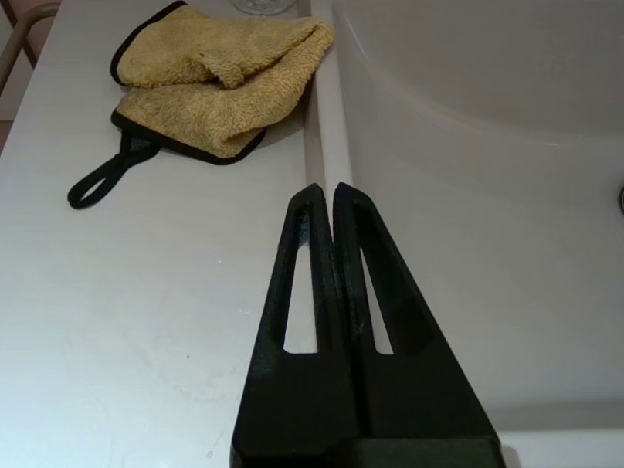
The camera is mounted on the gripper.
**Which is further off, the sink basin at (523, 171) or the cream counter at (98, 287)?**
the sink basin

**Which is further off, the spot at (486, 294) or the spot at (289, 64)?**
the spot at (486, 294)

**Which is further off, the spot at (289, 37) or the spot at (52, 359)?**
the spot at (289, 37)

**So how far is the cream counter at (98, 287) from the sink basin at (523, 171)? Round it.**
around 36 cm

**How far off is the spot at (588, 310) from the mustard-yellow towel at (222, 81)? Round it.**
around 30 cm

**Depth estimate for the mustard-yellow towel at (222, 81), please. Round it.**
around 32 cm

